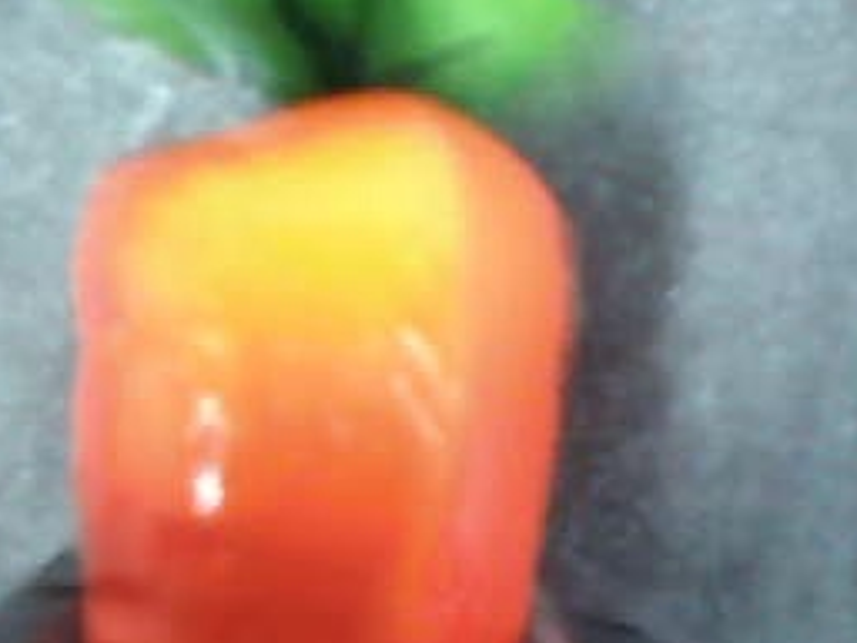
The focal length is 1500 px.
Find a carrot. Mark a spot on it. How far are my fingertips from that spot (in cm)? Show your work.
Where the fingertips would meet: at (303, 577), depth ≈ 13.4 cm
Carrot: at (326, 293), depth ≈ 9.8 cm
Ahead = object depth - fingertip depth = 9.8 - 13.4 = -3.6 cm
Right of the fingertips ≈ 0.2 cm
Down from the fingertips ≈ -2.5 cm
Distance = √(ahead² + right² + down²) = √((-3.6)² + 0.2² + (-2.5)²) = 4.4 cm
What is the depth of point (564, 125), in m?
0.142
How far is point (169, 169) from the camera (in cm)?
10.8
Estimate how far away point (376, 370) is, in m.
0.097
